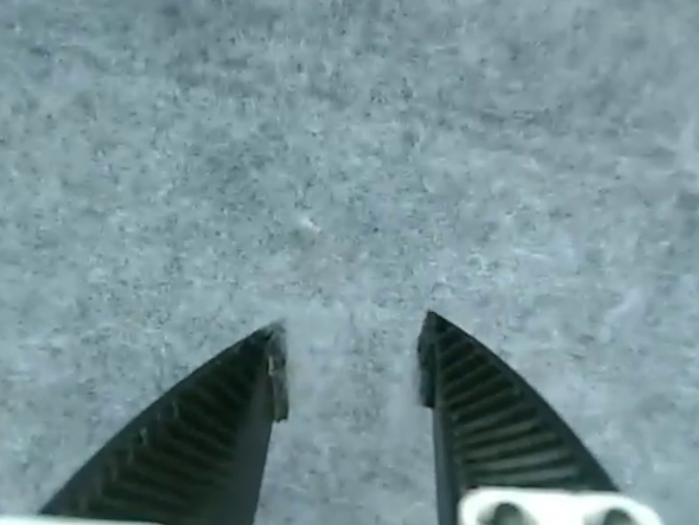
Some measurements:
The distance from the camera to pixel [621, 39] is 137 mm.
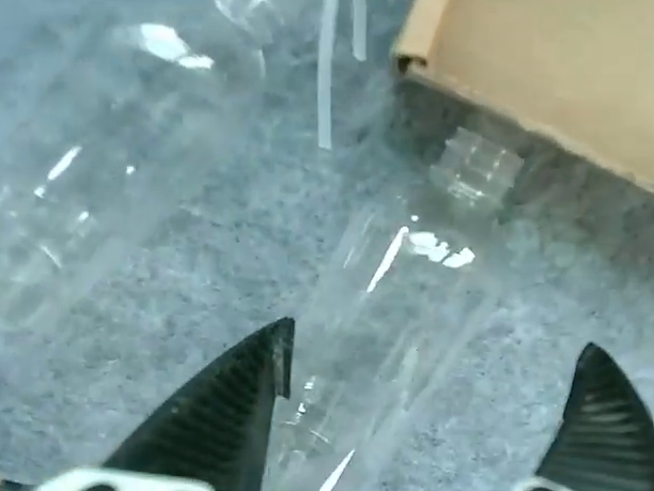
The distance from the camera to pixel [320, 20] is 124 mm.
